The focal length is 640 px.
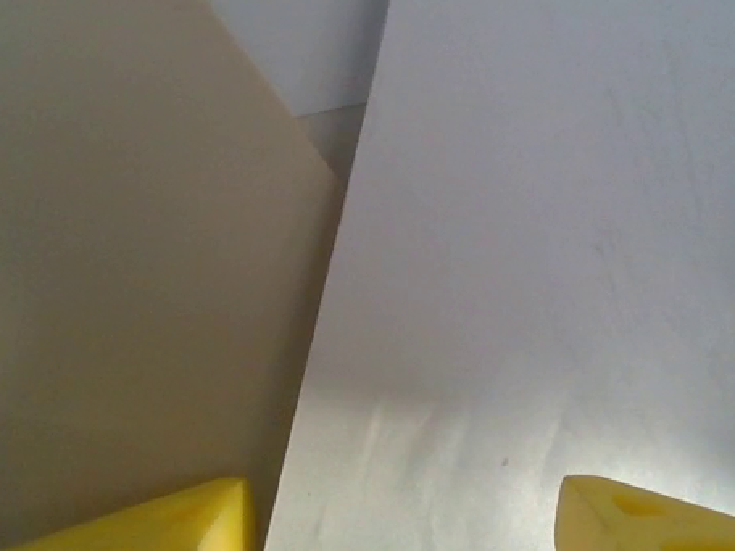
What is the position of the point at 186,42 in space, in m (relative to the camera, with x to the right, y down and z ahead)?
(-0.024, -0.031, 0.085)

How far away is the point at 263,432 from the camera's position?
96 millimetres

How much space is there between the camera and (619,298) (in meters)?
0.13

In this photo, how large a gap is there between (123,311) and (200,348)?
0.01m

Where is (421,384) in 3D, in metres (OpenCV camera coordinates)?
(0.009, 0.019, 0.109)

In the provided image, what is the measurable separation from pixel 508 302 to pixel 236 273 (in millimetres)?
51

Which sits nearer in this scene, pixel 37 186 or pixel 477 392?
pixel 37 186

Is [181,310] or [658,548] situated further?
[181,310]

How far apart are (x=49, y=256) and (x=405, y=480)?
6.7cm

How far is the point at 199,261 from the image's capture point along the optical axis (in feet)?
0.29

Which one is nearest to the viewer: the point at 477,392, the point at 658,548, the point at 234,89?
the point at 658,548

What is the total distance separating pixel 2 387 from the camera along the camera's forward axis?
0.263 feet

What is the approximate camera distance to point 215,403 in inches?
3.64

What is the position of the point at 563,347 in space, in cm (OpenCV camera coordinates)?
(3.9, 1.4, 12.3)

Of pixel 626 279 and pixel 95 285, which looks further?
pixel 626 279

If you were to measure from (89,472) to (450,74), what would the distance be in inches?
3.16

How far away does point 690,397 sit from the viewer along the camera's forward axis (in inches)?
5.69

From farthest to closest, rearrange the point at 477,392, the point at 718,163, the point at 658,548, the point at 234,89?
the point at 718,163 → the point at 477,392 → the point at 234,89 → the point at 658,548

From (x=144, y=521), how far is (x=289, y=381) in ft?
0.09

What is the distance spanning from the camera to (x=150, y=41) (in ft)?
0.27

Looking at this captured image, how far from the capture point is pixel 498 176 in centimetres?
11.1

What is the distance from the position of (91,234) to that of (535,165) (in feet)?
0.25

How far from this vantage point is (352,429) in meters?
0.10
